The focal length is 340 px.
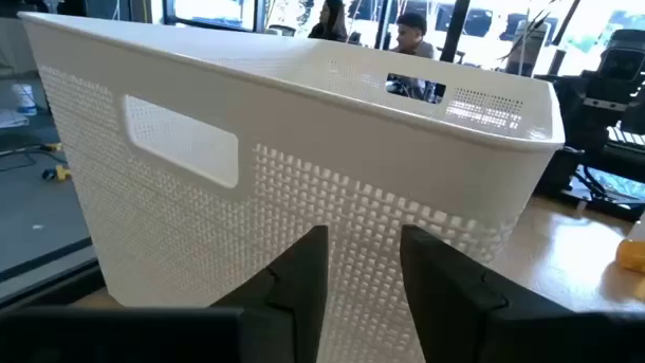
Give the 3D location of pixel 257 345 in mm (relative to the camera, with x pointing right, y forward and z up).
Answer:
(-8, 41, -20)

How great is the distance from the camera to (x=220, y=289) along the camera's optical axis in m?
0.210

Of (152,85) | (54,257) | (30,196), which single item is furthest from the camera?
(30,196)

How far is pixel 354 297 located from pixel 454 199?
6.3 cm

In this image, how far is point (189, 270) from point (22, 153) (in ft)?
10.395

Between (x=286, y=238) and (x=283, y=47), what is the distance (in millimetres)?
318

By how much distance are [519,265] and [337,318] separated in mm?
365

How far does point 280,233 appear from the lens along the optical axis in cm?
16.5

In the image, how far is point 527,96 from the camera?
1.256 feet

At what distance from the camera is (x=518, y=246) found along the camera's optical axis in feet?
1.563

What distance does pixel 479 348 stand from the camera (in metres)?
0.060

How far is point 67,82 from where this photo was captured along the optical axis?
212mm

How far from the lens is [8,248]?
1649 mm

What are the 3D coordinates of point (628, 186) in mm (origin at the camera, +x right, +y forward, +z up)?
(659, 714, -11)

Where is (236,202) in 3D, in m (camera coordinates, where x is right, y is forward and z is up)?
(-0.043, 0.173, -0.011)

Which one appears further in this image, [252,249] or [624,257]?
[624,257]

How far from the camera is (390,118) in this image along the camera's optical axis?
115 millimetres

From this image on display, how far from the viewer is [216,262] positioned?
203mm

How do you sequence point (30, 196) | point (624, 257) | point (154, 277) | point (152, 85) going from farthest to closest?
point (30, 196), point (624, 257), point (154, 277), point (152, 85)

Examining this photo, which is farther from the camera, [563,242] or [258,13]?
[258,13]

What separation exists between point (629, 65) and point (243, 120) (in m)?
0.583

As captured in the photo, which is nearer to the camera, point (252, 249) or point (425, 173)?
point (425, 173)

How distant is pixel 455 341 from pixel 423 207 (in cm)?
5.4
